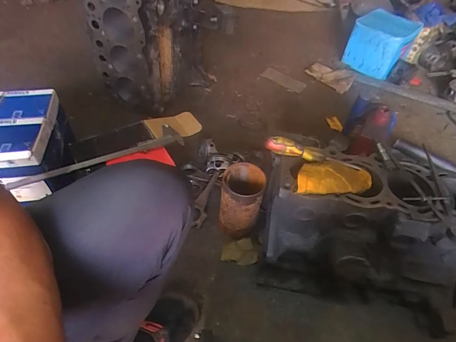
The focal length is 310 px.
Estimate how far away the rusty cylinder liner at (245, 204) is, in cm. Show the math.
Endpoints: (248, 162), (230, 237)
Real span: about 19.0 cm
Span in pixels = sqrt((248 - 230)^2 + (237 - 162)^2) = 77 px
Depth = focal length * real span / span in pixels = 310 * 19.0 / 77 = 76.5 cm
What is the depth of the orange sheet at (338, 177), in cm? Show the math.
Endpoints: (296, 177), (371, 177)
Real span: about 14.3 cm
Span in pixels = 371 - 296 = 75 px
Depth = focal length * real span / span in pixels = 310 * 14.3 / 75 = 59.1 cm
